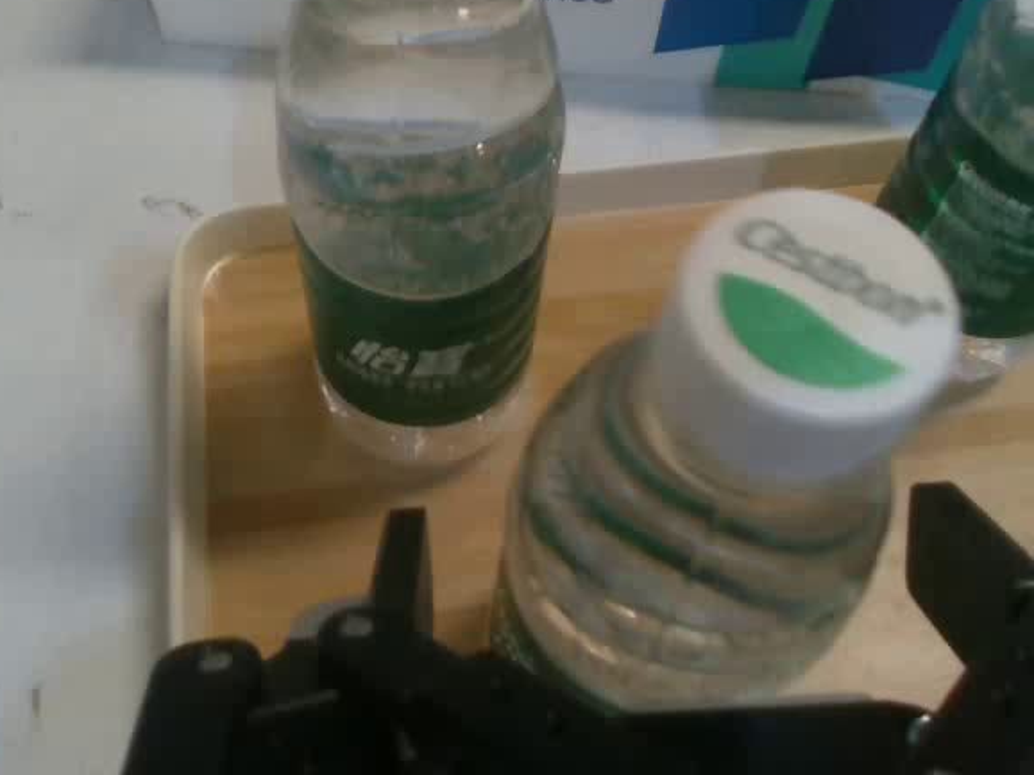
The distance between the lens and the white Cestbon cap at (809, 332) is 0.120 meters.
A grasp on the white Cestbon cap at (809, 332) requires a jaw opening of about 0.030 meters.
The bottle at (702, 496) lies at roughly 0.136 meters from the camera.
The direct distance between the bottle at (702, 496) and the white Cestbon cap at (809, 332) works out to 0.028 meters.
